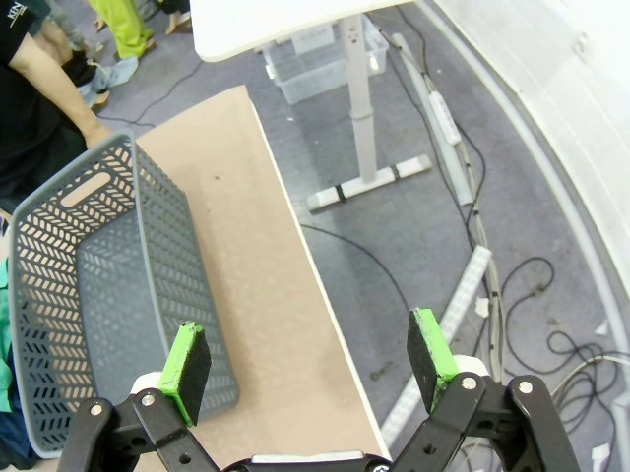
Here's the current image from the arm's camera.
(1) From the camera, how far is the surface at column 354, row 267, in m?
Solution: Maybe 1.289 metres.
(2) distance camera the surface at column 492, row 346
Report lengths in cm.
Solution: Estimated at 109.9 centimetres.
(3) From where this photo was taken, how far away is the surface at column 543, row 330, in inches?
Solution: 42.0 inches, roughly.
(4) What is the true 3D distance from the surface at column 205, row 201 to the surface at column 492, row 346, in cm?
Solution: They're about 108.8 centimetres apart.
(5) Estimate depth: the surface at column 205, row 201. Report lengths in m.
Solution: Depth: 0.422 metres.
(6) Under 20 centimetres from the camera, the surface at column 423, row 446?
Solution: yes
